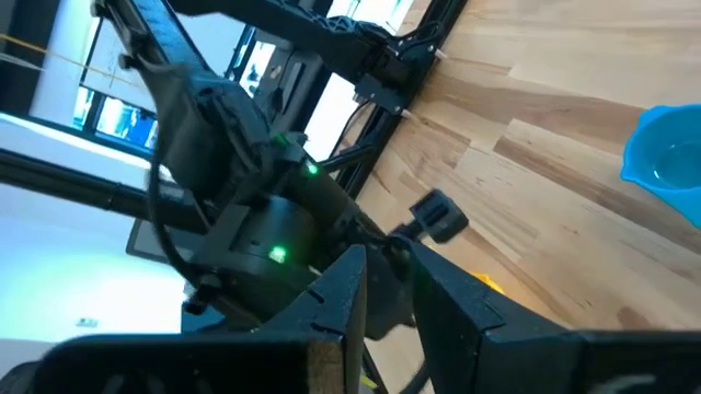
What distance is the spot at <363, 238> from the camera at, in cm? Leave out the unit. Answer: 27.3
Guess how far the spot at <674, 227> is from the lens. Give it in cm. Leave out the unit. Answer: 26.2
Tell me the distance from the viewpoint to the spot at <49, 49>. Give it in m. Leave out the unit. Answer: 2.468
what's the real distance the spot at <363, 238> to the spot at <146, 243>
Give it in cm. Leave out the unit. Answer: 210.9
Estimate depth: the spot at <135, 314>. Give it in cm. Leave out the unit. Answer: 237.9
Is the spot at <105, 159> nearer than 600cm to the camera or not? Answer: yep
